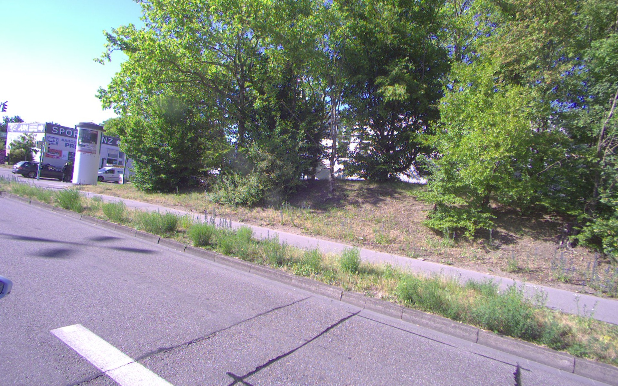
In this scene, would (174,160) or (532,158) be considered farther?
(174,160)

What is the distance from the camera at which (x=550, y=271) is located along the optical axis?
25.7 feet

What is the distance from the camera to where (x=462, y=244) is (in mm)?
9440

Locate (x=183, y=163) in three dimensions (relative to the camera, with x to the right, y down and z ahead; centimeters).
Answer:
(-705, -206, 1768)

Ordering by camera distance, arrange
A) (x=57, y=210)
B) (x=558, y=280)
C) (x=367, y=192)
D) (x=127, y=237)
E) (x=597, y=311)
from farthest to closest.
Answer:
1. (x=367, y=192)
2. (x=57, y=210)
3. (x=127, y=237)
4. (x=558, y=280)
5. (x=597, y=311)

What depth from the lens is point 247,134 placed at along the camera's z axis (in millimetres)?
17278

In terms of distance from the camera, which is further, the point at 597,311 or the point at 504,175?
the point at 504,175

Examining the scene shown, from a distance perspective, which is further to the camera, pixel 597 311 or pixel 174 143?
pixel 174 143

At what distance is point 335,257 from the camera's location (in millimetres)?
7228

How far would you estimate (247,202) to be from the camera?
1396 cm

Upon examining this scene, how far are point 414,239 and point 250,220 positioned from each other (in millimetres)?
6295

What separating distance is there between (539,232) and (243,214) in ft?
32.9

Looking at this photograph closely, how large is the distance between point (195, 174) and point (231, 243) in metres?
11.8

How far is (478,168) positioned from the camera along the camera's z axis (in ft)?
28.8

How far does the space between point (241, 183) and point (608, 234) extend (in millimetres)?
12240

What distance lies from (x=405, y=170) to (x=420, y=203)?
440 cm

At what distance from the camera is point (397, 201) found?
12.8m

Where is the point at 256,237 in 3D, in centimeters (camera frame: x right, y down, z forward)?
(-152, 98, 900)

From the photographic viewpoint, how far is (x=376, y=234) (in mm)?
10440

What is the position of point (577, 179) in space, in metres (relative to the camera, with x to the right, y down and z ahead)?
(7.17, -0.56, 8.54)

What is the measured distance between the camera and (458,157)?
31.4 feet

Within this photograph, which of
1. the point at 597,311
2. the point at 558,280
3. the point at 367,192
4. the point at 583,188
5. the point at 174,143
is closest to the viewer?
the point at 597,311

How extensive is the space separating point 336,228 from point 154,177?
11.6 metres
